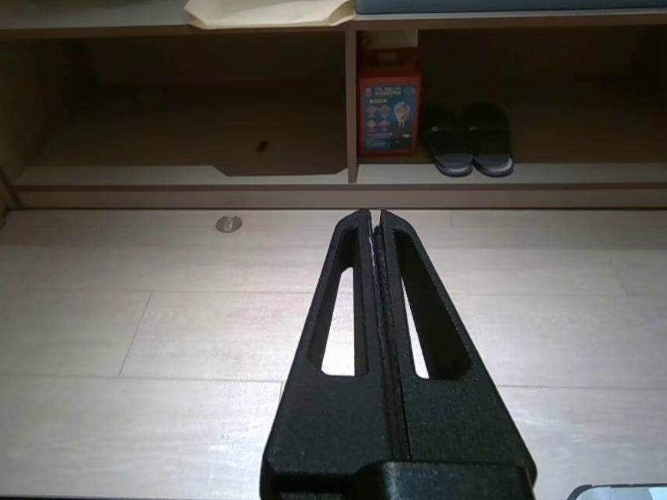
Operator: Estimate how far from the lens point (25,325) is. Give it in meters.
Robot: 0.947 meters.
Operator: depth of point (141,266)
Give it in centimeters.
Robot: 104.3 centimeters.
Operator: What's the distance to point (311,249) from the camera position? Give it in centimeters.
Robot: 106.4 centimeters.
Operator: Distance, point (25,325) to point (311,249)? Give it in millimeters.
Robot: 576 millimeters.
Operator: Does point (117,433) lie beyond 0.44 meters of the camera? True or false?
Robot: True.
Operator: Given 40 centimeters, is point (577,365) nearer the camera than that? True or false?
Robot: False.
